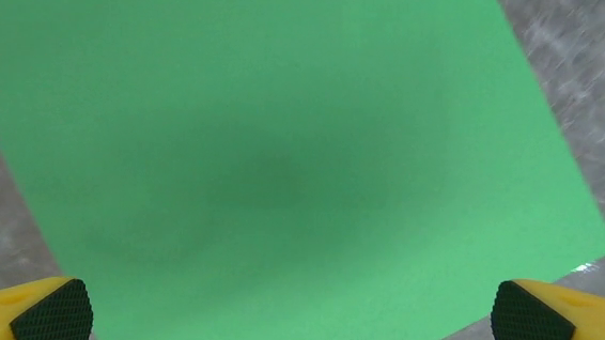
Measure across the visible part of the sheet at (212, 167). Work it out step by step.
Real span ≈ 18.9 cm
Edges: (51, 248), (505, 21)
Span in pixels = sqrt((505 - 51)^2 + (248 - 21)^2) = 508 px
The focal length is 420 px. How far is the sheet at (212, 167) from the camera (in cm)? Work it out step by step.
Distance from the camera = focal length * real span / span in pixels = 420 * 18.9 / 508 = 15.6 cm
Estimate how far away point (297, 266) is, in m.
0.156
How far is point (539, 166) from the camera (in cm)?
15.6
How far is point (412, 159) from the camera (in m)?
0.156
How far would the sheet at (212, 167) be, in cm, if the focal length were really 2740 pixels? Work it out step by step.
Distance from the camera = focal length * real span / span in pixels = 2740 * 18.9 / 508 = 101.9 cm
